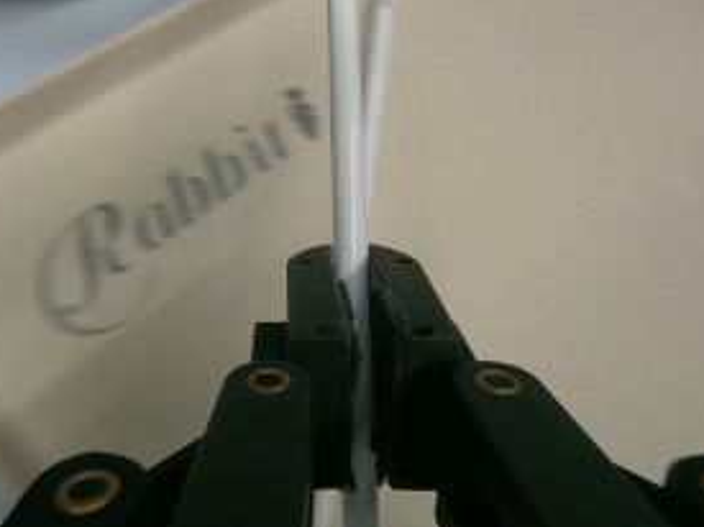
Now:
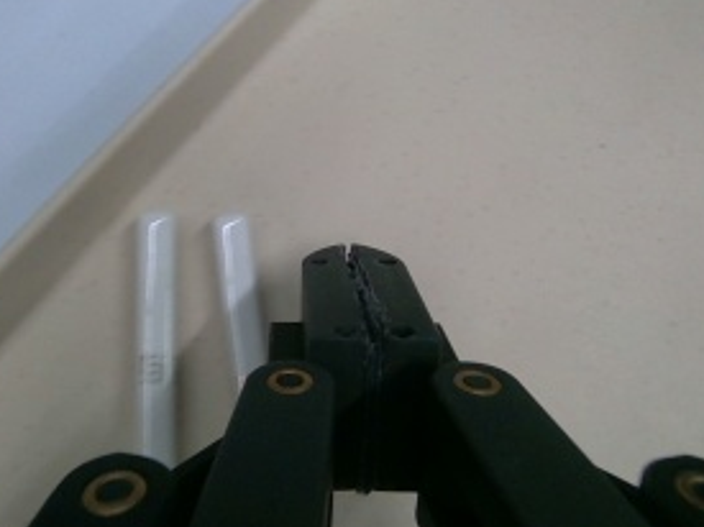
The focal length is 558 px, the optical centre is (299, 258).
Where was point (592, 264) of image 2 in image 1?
[613, 54]
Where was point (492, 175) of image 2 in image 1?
[564, 0]
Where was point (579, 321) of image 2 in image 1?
[601, 76]
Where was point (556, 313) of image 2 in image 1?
[589, 68]
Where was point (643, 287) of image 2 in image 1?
[641, 73]
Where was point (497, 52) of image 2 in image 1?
out of view
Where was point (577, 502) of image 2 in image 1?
on the gripper
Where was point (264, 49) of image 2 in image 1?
out of view
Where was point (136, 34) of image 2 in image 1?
out of view
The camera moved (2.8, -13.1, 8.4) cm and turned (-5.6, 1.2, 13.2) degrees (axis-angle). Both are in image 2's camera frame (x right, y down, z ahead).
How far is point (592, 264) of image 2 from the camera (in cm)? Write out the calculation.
In image 1: (613, 54)
Lens distortion: small
Without the rotation = (613, 54) rotated by (5.6, -1.2, -13.2) degrees = (550, -76)
Parallax in y = -76 − 264 = -340 px
Pixels from centre = -76 − 258 = -334 px
Depth = (focal length × move down − pixels from centre × move ahead) ÷ parallax = (558 × (-13.1) − (-334) × 8.4) ÷ (-340) = (-7309.8 − (-2805.6)) ÷ (-340) = -4504.2 ÷ (-340) = 13.2 cm
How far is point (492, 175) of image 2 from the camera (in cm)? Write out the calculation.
In image 1: (564, 0)
Lens distortion: small
Without the rotation = (564, 0) rotated by (5.6, -1.2, -13.2) degrees = (489, -123)
Parallax in y = -123 − 175 = -298 px
Pixels from centre = -123 − 258 = -381 px
Depth = (focal length × move down − pixels from centre × move ahead) ÷ parallax = (558 × (-13.1) − (-381) × 8.4) ÷ (-298) = (-7309.8 − (-3200.4)) ÷ (-298) = -4109.4 ÷ (-298) = 13.8 cm
